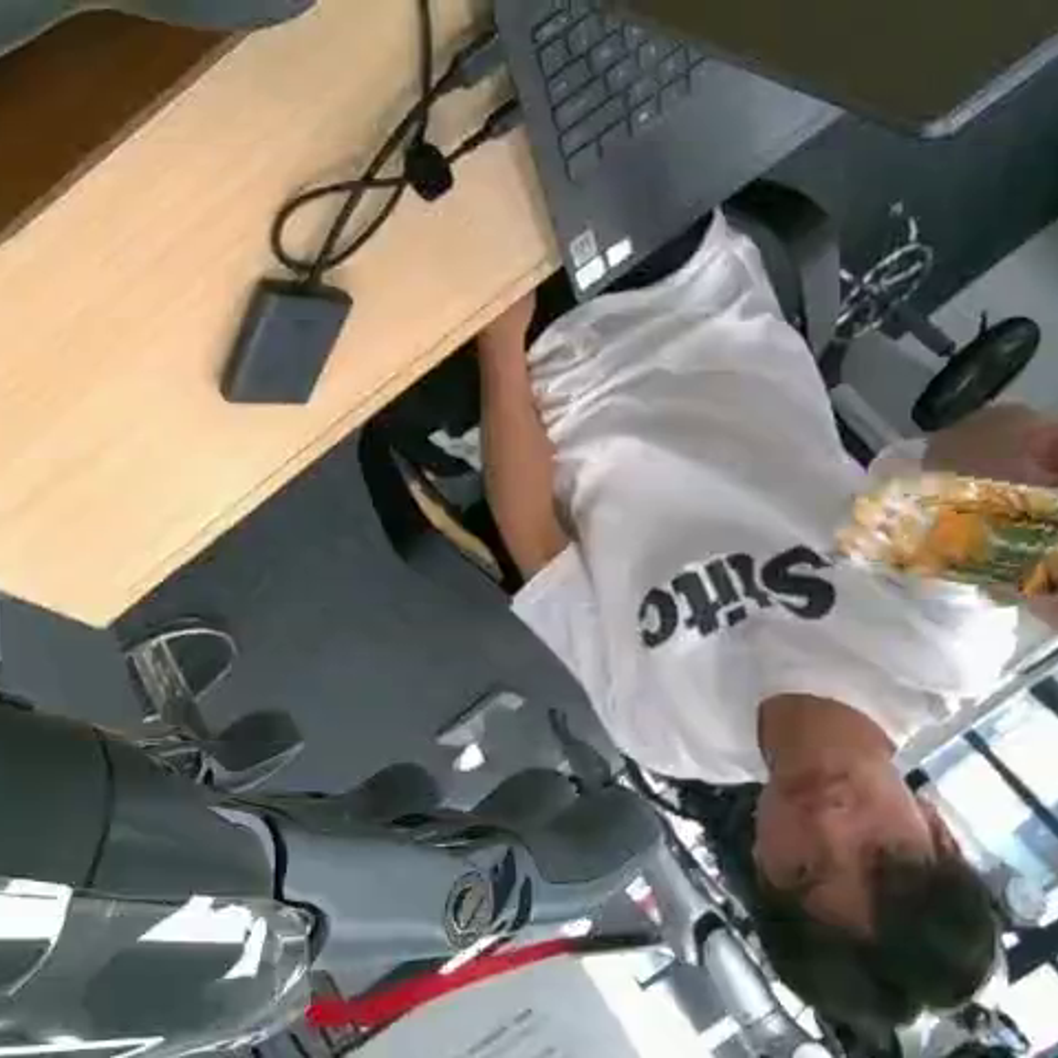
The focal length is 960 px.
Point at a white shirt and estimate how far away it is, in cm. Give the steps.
Pixel: (699, 607)
Endpoints: (559, 320), (823, 695)
Apparent span = sqrt((823 - 559)^2 + (695 - 320)^2) = 459 px
Actual span: about 40.7 cm
Depth = focal length * actual span / apparent span = 960 * 40.7 / 459 = 85.1 cm
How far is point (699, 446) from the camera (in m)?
0.876
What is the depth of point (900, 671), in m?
0.775
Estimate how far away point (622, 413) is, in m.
0.901
